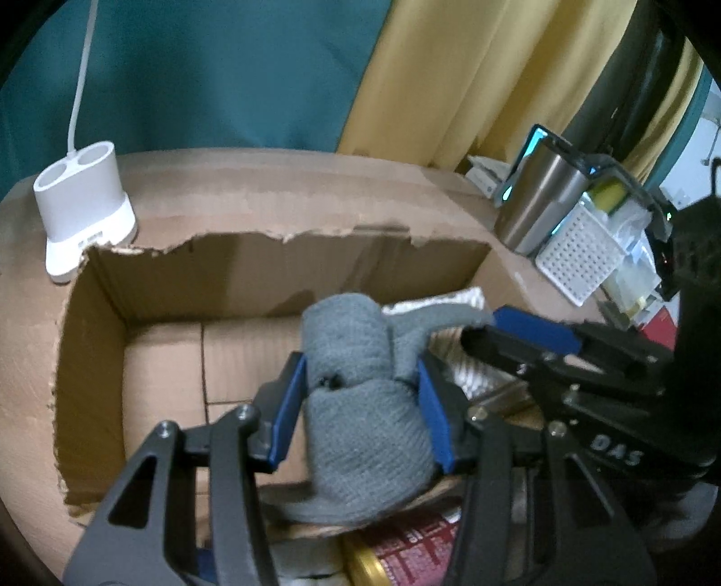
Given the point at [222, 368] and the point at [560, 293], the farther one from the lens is the point at [560, 293].
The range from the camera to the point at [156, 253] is 4.3 inches.
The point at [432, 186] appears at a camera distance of 15.5 inches.
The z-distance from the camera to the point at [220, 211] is 9.2 inches.
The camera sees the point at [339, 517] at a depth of 2.7 inches.
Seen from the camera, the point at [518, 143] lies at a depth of 16.4 inches.
